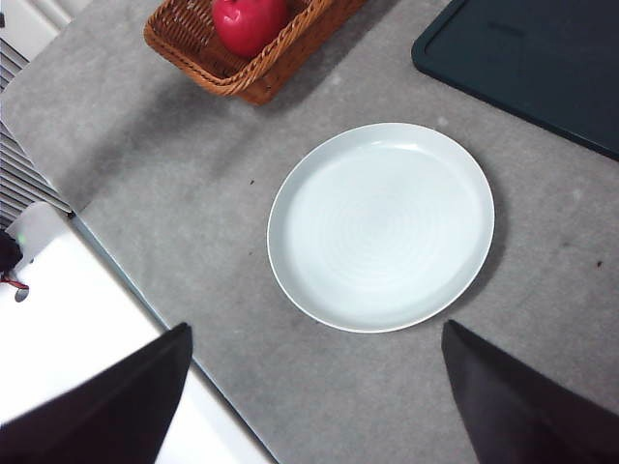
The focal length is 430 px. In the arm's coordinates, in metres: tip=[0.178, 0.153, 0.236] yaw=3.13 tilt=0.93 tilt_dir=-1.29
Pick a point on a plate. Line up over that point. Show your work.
Plate: pixel (381, 219)
Going straight down, the gripper lands at: (428, 417)
Offset right in the picture ≈ -0.019 m
Offset up in the picture ≈ 0.152 m
Picture right, in the arm's axes = (cos(yaw), sin(yaw)) = (cos(3.13), sin(3.13)) = (-1.000, 0.012)
Picture up, in the arm's axes = (-sin(yaw), cos(yaw)) = (-0.012, -1.000)
Move = offset right × picture right + offset up × picture up = -0.019 × (-1.000, 0.012) + 0.152 × (-0.012, -1.000) = (0.017, -0.152) m
Target = tip + move = (0.178, 0.153) + (0.017, -0.152) = (0.195, 0.001) m
Length of the move = √(0.017² + (-0.152)²) = 0.153 m
Already lined up (within 0.02 m)? 0.153 ≥ 0.02, so no
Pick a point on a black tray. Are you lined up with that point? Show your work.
Black tray: pixel (540, 58)
Going straight down, the gripper lands at: (428, 417)
Offset right in the picture ≈ 0.129 m
Offset up in the picture ≈ 0.280 m
Picture right, in the arm's axes = (cos(yaw), sin(yaw)) = (cos(3.13), sin(3.13)) = (-1.000, 0.012)
Picture up, in the arm's axes = (-sin(yaw), cos(yaw)) = (-0.012, -1.000)
Move = offset right × picture right + offset up × picture up = 0.129 × (-1.000, 0.012) + 0.280 × (-0.012, -1.000) = (-0.132, -0.278) m
Target = tip + move = (0.178, 0.153) + (-0.132, -0.278) = (0.046, -0.125) m
Length of the move = √((-0.132)² + (-0.278)²) = 0.308 m
Lined up (within 0.02 m)? 0.308 ≥ 0.02, so no
